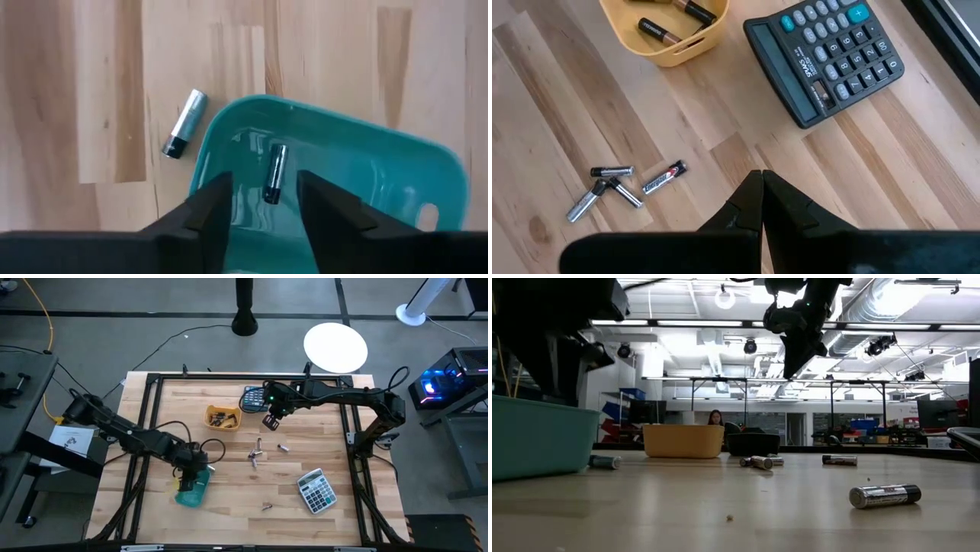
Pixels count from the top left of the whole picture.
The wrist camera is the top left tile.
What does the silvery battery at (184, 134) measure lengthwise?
About 50 mm
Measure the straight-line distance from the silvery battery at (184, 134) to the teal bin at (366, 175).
About 143 mm
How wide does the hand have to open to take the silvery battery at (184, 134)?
About 13 mm
